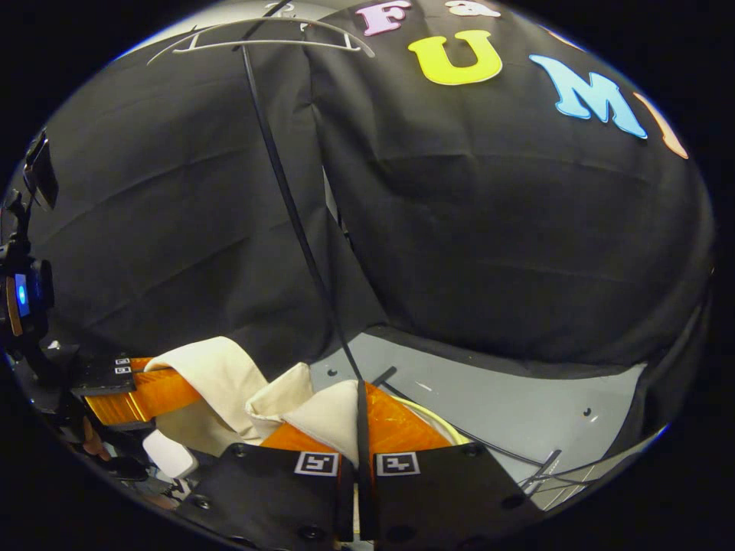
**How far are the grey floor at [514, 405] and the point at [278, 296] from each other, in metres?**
1.094

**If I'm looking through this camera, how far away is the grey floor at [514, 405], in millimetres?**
693

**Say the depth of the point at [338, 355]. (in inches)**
44.2

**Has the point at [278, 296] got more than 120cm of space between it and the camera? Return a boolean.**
false

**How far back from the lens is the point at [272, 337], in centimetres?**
98.0

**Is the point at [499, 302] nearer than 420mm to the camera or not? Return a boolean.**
false

